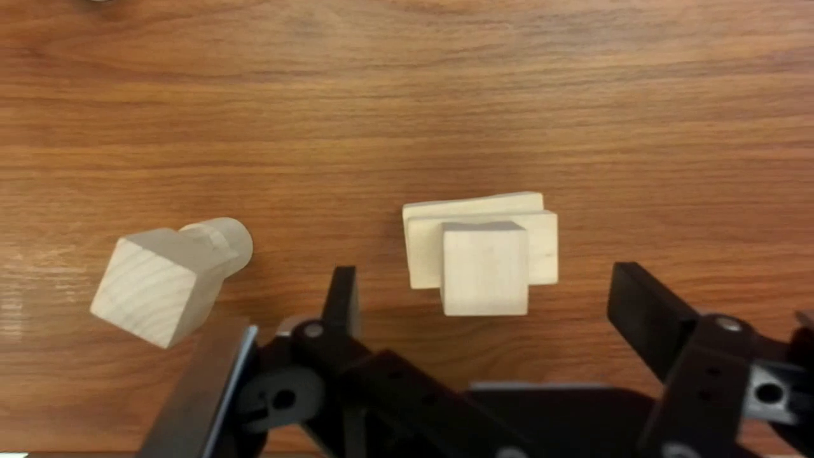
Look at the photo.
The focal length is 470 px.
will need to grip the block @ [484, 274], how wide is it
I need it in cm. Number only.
3.4
